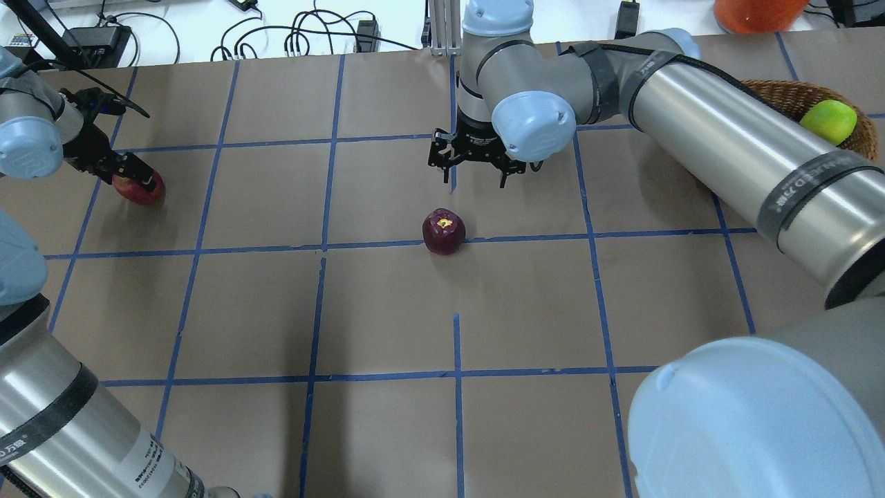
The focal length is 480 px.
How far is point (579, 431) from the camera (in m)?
0.74
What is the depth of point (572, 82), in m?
0.48
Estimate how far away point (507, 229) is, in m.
0.89
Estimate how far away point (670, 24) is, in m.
1.18
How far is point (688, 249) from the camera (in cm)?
85.5
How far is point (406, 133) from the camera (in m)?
0.99
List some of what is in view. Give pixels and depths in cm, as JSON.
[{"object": "aluminium frame post", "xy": [445, 15], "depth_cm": 97.4}, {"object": "orange plastic bucket", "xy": [750, 16], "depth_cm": 109.6}, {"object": "black power adapter", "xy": [628, 15], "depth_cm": 116.9}]
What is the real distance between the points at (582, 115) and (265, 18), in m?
1.09
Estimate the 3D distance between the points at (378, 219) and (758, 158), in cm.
65.9
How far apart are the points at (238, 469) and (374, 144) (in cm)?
62.7
